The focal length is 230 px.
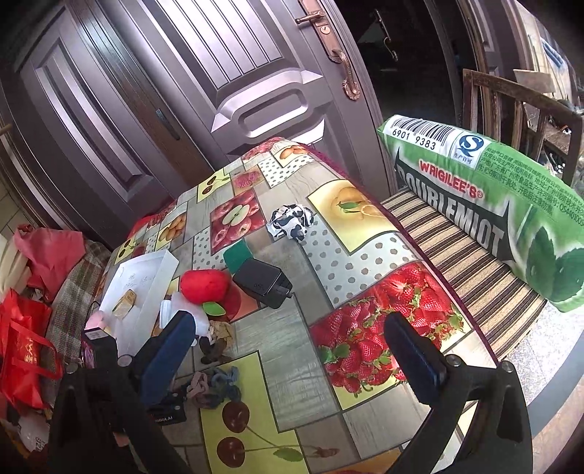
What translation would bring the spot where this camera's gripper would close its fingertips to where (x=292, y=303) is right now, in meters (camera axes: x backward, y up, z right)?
(-0.147, -0.034, 0.002)

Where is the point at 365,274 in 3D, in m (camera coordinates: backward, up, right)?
(-0.247, -0.032, 0.087)

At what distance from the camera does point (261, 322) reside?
275 mm

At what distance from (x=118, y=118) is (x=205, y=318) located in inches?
37.15

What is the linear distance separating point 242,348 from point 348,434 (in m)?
0.166

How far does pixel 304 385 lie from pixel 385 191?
3.996 ft

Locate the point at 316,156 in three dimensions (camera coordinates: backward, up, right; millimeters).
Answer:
(-503, 215, 64)

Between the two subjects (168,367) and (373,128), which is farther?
(373,128)

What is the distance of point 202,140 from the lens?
0.816 meters

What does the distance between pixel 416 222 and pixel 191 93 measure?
90.6 cm

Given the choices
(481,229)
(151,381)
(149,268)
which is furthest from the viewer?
(149,268)

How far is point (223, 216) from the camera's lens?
0.485m

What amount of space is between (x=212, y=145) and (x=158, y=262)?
0.599 m

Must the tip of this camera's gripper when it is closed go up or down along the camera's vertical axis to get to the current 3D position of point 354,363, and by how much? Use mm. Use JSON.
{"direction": "down", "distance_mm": 76}

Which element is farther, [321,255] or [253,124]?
[253,124]

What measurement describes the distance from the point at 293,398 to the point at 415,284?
17.3cm

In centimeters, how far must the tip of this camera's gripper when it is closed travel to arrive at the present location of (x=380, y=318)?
12.4

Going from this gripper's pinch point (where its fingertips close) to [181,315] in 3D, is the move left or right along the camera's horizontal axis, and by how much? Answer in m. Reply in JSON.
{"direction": "left", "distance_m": 0.052}

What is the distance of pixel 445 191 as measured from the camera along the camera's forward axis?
39.9 cm

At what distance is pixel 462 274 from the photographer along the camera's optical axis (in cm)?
34.0

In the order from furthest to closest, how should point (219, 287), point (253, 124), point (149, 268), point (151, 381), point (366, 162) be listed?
point (366, 162)
point (253, 124)
point (149, 268)
point (219, 287)
point (151, 381)

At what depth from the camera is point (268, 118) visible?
82.1cm

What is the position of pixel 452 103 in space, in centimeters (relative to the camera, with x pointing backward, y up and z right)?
(-100.2, 99.3, 113.1)

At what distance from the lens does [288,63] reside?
26.60 inches

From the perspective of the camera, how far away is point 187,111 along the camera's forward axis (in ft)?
2.353

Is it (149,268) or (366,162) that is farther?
(366,162)

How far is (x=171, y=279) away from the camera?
1.370ft
